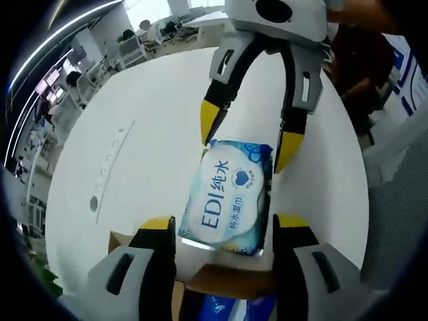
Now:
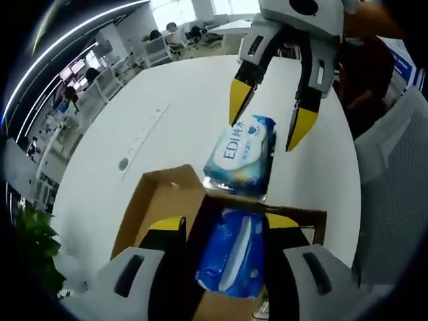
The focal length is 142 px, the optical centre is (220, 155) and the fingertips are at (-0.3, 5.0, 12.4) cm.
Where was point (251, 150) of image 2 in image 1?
[243, 213]
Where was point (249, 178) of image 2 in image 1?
[241, 249]
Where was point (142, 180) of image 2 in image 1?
[111, 239]
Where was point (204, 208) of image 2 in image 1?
[188, 297]
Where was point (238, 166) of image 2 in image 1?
[224, 238]
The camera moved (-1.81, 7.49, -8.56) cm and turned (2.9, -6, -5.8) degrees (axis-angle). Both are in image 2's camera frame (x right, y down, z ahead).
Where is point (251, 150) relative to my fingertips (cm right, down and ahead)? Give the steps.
In image 1: (243, 213)
Lens distortion: small
With the camera's turn undone = (243, 213) rotated by (-2.9, 6, 5.8) degrees = (253, 226)
Parallax in y = 226 − 150 = 76 px
Pixels from centre = 226 − 155 = 71 px
Depth = (focal length × move down − pixels from centre × move ahead) / parallax = (142 × 7.49 − 71 × (-8.56)) / 76 = (1063.58 − (-607.76)) / 76 = 1671.34 / 76 = 22.0 cm
Right of the camera ≈ 5.0 cm
Down from the camera ≈ -0.9 cm
From the fingertips = (right, down, depth) − fingertips = (5.0, -0.9, 22.0) − (-0.3, 5.0, 12.4) = (5.3, -5.9, 9.6) cm
Between the fingers? no
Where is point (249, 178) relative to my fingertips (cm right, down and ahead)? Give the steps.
In image 1: (241, 249)
Lens distortion: too large to triangulate
Depth ≈ 20.5 cm
Right of the camera = (x − centre x) × depth / focal length = (249 − 220) × 20.5 / 142 = 4.2 cm
Down from the camera = (y − centre y) × depth / focal length = (178 − 155) × 20.5 / 142 = 3.3 cm
From the fingertips = (right, down, depth) − fingertips = (4.2, 3.3, 20.5) − (-0.3, 5.0, 12.4) = (4.5, -1.7, 8.1) cm
Between the fingers? no
